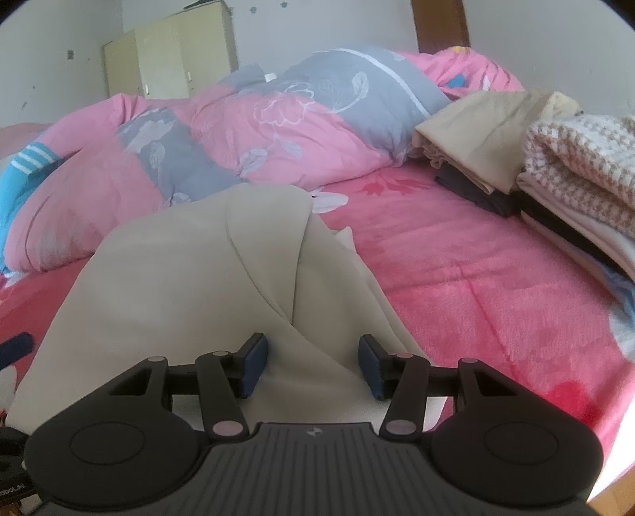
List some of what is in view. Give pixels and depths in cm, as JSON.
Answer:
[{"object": "garment", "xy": [179, 278], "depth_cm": 16.6}, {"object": "pink bed sheet", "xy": [476, 278], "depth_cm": 21.8}]

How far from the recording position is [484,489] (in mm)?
34

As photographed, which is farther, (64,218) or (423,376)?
(64,218)

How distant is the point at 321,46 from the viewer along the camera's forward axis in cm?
200.0

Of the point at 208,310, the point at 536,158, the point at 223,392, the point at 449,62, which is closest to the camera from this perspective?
the point at 223,392

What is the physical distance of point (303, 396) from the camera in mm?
111

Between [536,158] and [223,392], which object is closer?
[223,392]

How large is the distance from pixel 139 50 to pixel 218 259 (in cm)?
245.1

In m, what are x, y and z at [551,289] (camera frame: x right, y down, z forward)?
(0.197, 0.013, 0.188)

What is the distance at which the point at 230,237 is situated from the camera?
19.2 cm

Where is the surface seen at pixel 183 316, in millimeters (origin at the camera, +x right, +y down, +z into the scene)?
(-70, 23, 146)

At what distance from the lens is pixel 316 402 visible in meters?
0.11

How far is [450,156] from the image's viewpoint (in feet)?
1.21

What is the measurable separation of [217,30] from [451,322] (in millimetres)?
2426

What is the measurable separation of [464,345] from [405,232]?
17.6cm

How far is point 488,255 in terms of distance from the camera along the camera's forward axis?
0.818ft

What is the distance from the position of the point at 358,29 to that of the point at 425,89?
2.30 metres

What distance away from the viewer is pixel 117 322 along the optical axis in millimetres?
139
